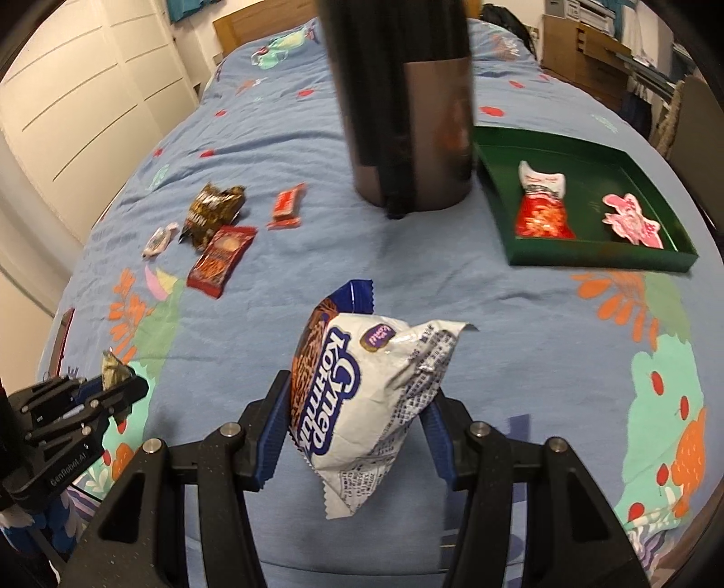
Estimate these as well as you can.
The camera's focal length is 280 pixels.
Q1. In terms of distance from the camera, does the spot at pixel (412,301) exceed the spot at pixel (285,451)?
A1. Yes

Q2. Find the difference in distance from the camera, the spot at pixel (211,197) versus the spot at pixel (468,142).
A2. 5.8 cm

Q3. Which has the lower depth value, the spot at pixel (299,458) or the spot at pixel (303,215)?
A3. The spot at pixel (299,458)

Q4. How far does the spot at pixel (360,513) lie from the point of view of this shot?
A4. 13.9 cm

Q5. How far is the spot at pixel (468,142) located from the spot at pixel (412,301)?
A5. 16.9 cm

